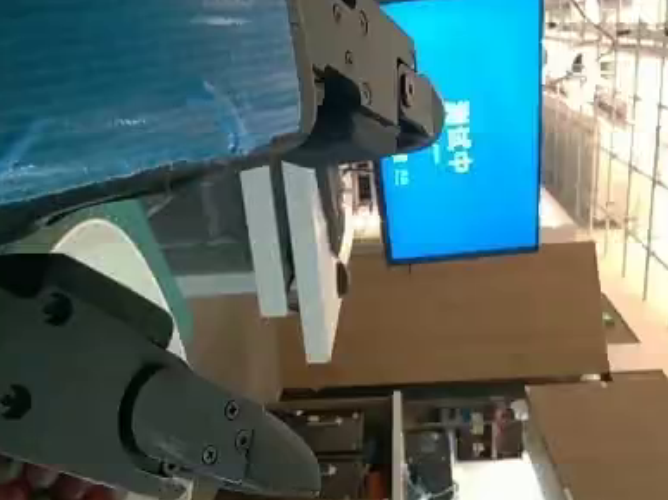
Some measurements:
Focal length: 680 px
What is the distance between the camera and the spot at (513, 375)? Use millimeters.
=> 3511 mm
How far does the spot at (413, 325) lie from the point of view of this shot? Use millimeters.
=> 3572 mm
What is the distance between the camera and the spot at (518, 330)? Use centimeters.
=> 358.8 cm
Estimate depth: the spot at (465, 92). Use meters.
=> 1.452 m
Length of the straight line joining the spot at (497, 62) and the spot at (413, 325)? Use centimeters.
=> 230.2 cm
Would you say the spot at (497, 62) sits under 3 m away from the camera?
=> yes
